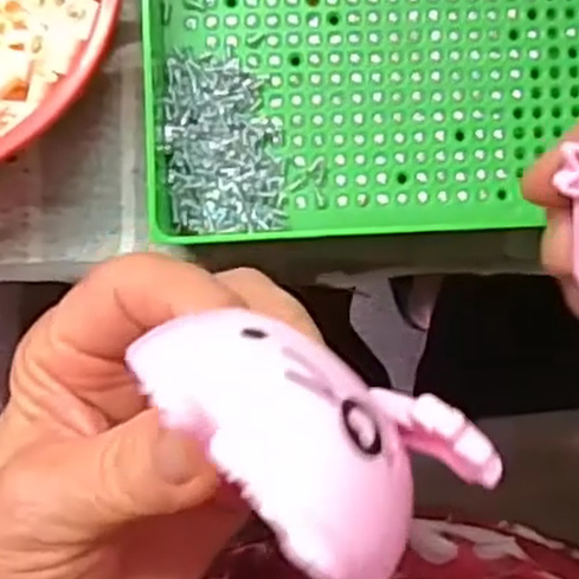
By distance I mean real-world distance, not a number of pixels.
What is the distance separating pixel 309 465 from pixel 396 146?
0.602 ft

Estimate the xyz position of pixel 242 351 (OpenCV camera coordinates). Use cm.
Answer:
(-0.7, 0.9, 13.6)

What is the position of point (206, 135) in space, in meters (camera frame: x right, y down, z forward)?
(-0.027, -0.051, 0.280)

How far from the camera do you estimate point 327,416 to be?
13.2 centimetres

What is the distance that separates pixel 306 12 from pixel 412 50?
0.039 meters

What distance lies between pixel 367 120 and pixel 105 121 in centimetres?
9.0

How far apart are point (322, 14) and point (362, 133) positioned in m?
0.043

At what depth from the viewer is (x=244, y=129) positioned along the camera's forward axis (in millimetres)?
284

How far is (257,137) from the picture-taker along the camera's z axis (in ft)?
0.935

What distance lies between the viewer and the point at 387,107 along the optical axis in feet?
0.952

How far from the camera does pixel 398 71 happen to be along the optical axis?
289mm

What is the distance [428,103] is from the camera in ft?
0.951

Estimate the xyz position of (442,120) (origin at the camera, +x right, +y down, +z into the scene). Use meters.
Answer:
(0.054, -0.059, 0.290)

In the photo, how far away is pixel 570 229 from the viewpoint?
195 mm

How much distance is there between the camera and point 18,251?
0.298 metres

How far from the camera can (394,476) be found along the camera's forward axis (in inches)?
5.54
